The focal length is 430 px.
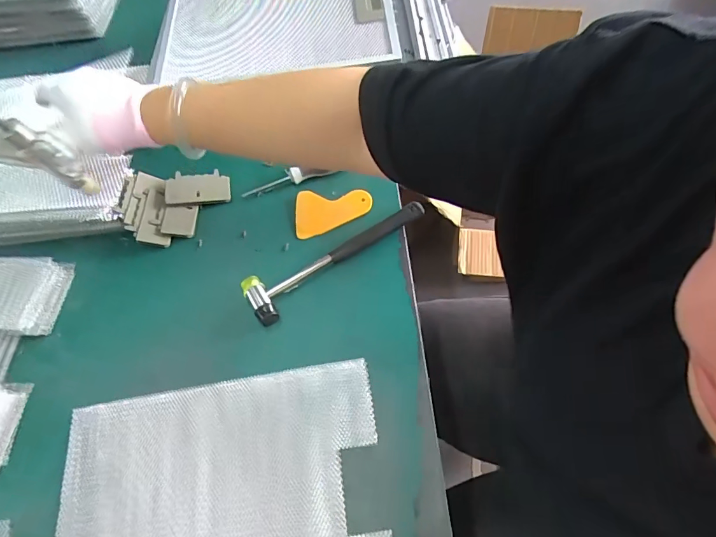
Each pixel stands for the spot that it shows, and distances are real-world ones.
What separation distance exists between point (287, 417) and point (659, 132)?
39.8 centimetres

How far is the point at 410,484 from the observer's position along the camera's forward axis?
417 millimetres

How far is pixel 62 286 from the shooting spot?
542 millimetres

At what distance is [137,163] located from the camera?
613 millimetres

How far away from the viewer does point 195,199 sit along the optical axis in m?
0.584

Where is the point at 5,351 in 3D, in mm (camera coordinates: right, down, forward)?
(-413, 97, 497)

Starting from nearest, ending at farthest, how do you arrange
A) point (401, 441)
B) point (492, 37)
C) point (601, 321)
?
1. point (601, 321)
2. point (401, 441)
3. point (492, 37)

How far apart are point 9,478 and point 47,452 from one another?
0.039 metres

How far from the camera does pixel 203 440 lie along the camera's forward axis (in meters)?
0.447

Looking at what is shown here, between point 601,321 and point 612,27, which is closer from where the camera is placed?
point 612,27

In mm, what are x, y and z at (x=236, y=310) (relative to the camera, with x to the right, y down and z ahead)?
(-151, 52, 530)

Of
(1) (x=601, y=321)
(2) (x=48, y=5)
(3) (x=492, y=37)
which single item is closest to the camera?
(1) (x=601, y=321)

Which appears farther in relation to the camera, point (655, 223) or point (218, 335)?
point (218, 335)

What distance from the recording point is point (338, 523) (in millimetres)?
405

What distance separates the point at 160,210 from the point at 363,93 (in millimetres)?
361

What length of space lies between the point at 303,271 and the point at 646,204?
370 millimetres

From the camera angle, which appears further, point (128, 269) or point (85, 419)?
point (128, 269)

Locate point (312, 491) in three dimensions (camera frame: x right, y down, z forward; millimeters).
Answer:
(-45, 220, 422)

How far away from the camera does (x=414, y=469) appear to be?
42.2 cm

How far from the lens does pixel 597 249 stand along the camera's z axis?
258 mm

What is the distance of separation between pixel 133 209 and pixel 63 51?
0.471 meters

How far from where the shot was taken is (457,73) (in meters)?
0.314

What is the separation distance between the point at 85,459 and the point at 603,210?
0.530 m
